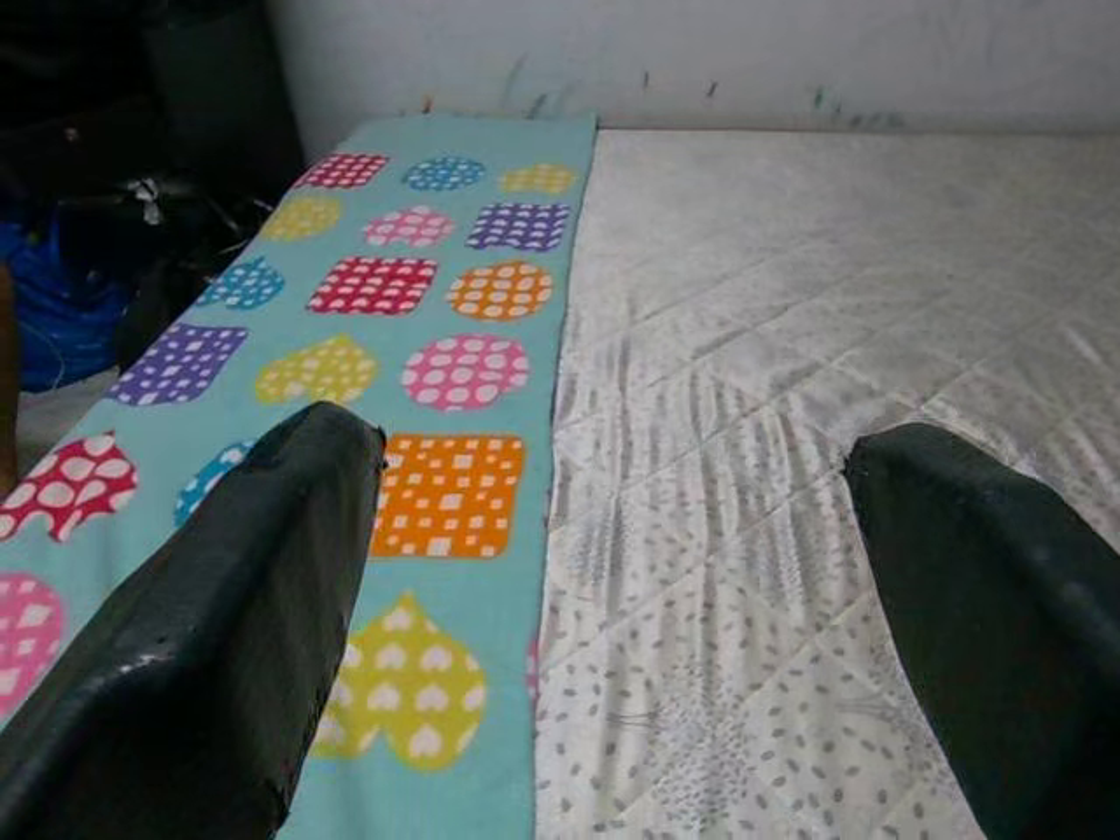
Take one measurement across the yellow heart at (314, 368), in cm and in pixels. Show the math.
True size ≈ 11.9 cm
Edge pixels: (262, 370), (376, 367)
Apparent size = sqrt((376 - 262)^2 + (370 - 367)^2) = 114 px
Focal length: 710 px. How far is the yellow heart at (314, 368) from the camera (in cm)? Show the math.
Distance = focal length * true size / apparent size = 710 * 11.9 / 114 = 74.1 cm
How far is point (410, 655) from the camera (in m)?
0.475
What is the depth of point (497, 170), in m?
1.100
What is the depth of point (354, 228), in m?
0.964
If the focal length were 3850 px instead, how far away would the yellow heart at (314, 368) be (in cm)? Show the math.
Distance = focal length * true size / apparent size = 3850 * 11.9 / 114 = 401.9 cm
